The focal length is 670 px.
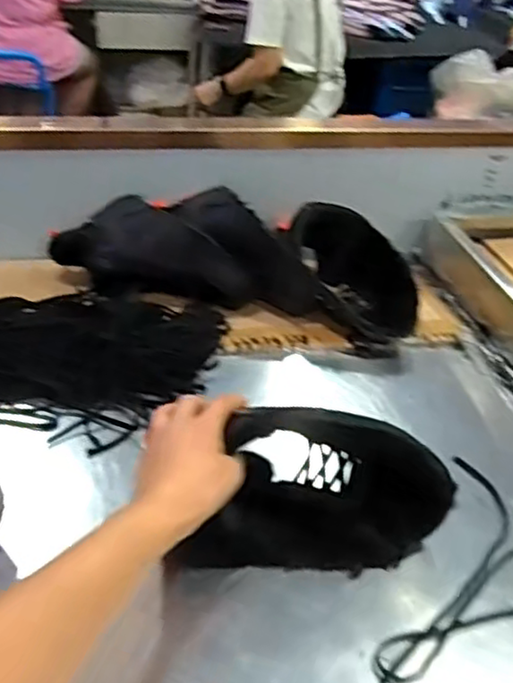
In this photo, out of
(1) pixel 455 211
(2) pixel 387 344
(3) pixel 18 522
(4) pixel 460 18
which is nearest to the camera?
(3) pixel 18 522

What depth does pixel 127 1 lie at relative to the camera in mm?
2094

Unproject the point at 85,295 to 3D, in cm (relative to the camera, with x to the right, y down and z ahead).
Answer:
(-19.6, -5.3, 77.1)

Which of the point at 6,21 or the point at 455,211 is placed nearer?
the point at 455,211

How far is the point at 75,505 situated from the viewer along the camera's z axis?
1.916ft

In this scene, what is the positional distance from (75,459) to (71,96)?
5.927ft

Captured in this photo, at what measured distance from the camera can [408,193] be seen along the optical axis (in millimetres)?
958

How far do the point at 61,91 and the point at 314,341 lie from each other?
1627mm

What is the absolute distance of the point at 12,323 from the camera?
2.258 ft

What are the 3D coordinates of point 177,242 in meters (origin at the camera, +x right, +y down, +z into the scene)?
(-0.090, -0.114, 0.771)

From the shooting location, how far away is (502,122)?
1.99 meters

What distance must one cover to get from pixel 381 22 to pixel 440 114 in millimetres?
395

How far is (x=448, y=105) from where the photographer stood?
2.03 metres

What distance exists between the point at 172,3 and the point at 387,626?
7.034ft

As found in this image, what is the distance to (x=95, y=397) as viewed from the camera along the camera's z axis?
0.66 meters

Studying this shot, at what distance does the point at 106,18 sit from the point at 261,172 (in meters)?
1.36

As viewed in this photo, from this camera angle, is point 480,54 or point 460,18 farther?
point 460,18

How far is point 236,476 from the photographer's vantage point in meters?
0.50

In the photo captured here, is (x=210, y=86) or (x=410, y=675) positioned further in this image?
(x=210, y=86)

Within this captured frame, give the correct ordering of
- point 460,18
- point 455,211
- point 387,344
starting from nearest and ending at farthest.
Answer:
point 387,344
point 455,211
point 460,18

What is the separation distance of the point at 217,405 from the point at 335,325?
1.007 feet

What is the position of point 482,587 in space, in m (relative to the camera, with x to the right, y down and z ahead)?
(0.183, 0.200, 0.551)

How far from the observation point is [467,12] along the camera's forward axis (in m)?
2.47
